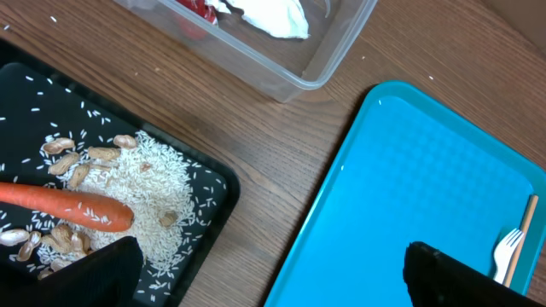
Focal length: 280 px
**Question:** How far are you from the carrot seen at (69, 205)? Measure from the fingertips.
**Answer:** 0.243 metres from the fingertips.

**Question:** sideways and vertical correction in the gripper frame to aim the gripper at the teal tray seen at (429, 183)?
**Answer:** Move the gripper 0.198 metres right and 0.116 metres down.

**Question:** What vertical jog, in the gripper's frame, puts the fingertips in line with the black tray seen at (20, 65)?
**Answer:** It's 0.032 metres up in the gripper's frame.

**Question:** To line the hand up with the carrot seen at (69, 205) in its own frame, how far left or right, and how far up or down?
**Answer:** Aligning the claw with the carrot seen at (69, 205) in gripper coordinates takes 0.187 metres left and 0.080 metres down.

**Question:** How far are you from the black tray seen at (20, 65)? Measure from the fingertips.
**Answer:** 0.326 metres from the fingertips.

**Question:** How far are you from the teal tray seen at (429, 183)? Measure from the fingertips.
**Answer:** 0.324 metres from the fingertips.

